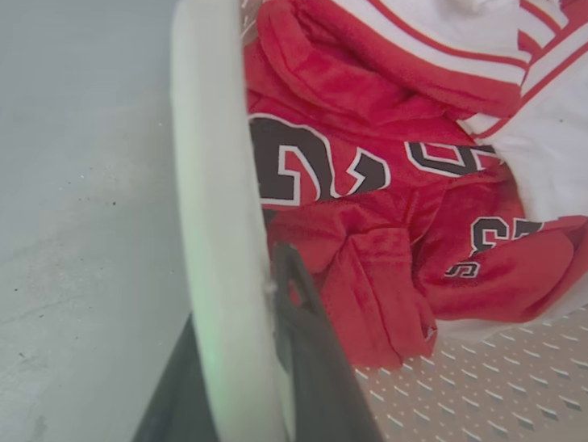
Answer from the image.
Question: Tell me whether the spot at pixel (321, 26) is closer to the camera than the spot at pixel (469, 279). Reply YES or NO.
Answer: YES

Question: What's the depth to the spot at pixel (131, 208)? Reply in plain English.
Answer: The spot at pixel (131, 208) sits 0.220 m from the camera.

Question: Say the depth of the spot at pixel (139, 317). Reply in plain English.
Answer: The range from the camera to the spot at pixel (139, 317) is 0.224 m.

Question: What depth does the camera see the spot at pixel (471, 228) at? Reply in plain English.
Answer: As far as I can tell, the spot at pixel (471, 228) is 0.229 m from the camera.

